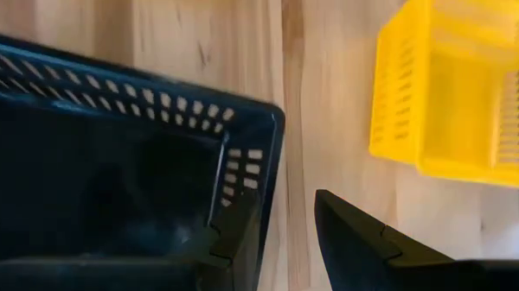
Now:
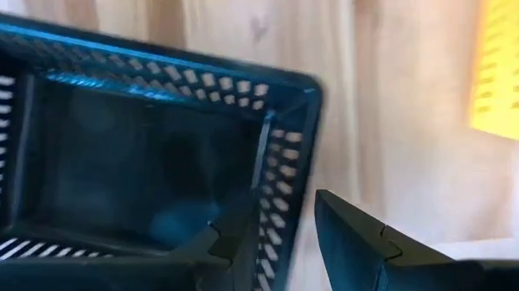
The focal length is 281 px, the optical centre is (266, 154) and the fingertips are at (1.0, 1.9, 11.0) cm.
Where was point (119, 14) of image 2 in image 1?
[62, 27]
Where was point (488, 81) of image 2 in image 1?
[381, 118]
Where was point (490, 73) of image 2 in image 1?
[382, 113]
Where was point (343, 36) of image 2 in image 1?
[275, 72]
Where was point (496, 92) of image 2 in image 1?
[386, 127]
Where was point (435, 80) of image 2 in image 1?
[345, 115]
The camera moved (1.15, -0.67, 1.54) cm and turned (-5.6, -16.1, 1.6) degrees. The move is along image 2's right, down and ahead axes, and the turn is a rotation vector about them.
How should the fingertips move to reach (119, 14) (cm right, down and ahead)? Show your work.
Same point in image 1: (62, 27)
Lens distortion: small
With the camera's turn undone = (62, 27) rotated by (5.6, 16.1, -1.6) degrees = (155, 18)
Disparity in x = 155 - 119 = 36 px
Pixels from centre = 155 - 266 = -111 px
Depth = (focal length · move right - pixels from centre · move ahead) / disparity = (281 · 1.15 - (-111) · 1.54) / 36 = (323.15 - (-170.94)) / 36 = 494.09 / 36 = 13.7 cm
Right of the camera ≈ -7.3 cm
Down from the camera ≈ -7.0 cm
Offset = (right, down, depth) - fingertips = (-7.3, -7.0, 13.7) - (1.0, 1.9, 11.0) = (-8.3, -8.9, 2.7) cm
Between the fingers? no
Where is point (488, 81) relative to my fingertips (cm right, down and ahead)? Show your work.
Same point in image 1: (381, 118)
Lens distortion: small
With the camera's turn undone = (381, 118) rotated by (5.6, 16.1, -1.6) degrees = (490, 75)
Disparity in y = 75 - 81 = -6 px, too small to triangulate
Depth by eye ≈ 14.1 cm
Right of the camera ≈ 11.3 cm
Down from the camera ≈ -3.7 cm
Offset = (right, down, depth) - fingertips = (11.3, -3.7, 14.1) - (1.0, 1.9, 11.0) = (10.3, -5.6, 3.1) cm
Between the fingers? no
